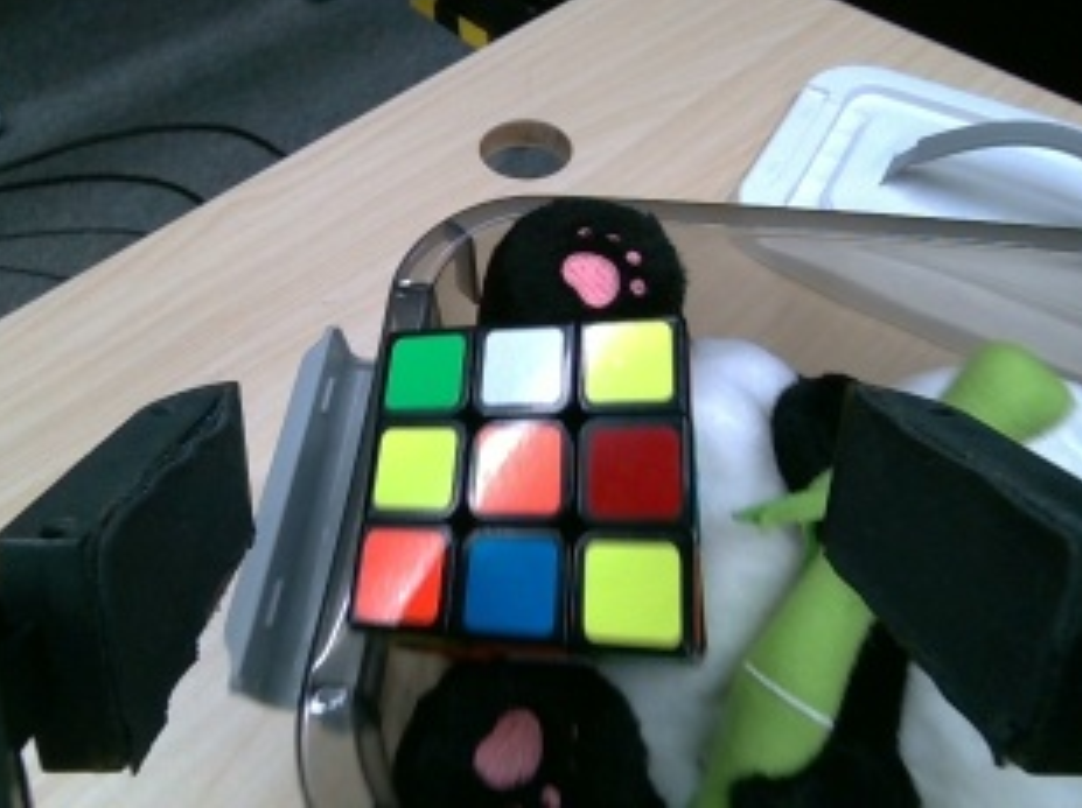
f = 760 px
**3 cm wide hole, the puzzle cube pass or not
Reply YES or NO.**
NO.

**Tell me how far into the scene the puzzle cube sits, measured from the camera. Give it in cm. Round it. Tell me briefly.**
Roughly 14 cm.

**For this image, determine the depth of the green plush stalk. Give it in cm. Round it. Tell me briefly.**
Around 15 cm.

